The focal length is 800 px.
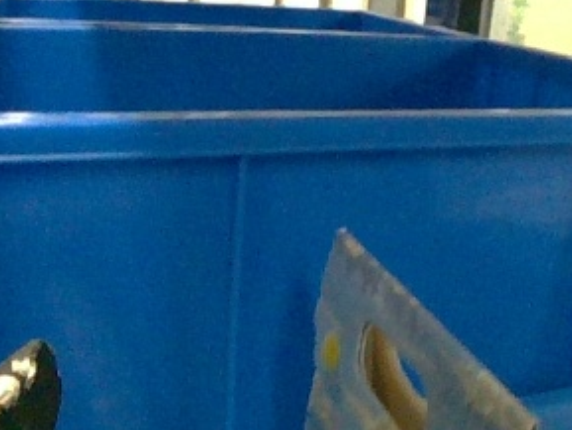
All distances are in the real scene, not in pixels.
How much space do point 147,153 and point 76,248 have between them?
0.158 ft

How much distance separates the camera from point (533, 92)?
0.680 m

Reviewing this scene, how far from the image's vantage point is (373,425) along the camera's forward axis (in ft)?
0.774

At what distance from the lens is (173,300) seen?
1.094 ft

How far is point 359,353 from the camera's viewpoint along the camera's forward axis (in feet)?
0.811

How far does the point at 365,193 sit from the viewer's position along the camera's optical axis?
0.345 m

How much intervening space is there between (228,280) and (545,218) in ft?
0.533

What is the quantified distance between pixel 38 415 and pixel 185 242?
23.1 cm

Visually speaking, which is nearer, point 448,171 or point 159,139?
point 159,139

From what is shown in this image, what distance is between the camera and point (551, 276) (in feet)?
1.324

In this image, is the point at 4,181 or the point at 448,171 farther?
the point at 448,171

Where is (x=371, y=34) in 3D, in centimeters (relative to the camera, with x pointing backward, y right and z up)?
(-72.4, 7.8, 16.7)

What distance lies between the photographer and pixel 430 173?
13.94 inches

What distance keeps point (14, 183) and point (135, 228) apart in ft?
0.160

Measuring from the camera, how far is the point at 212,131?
0.307m

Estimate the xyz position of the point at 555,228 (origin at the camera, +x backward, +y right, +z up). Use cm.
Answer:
(-39.3, 13.5, -0.7)

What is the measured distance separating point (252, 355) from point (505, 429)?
194mm

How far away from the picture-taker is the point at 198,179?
0.318 m

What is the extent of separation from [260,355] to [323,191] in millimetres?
80

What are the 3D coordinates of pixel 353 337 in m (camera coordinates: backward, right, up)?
(-0.251, 0.021, -0.038)
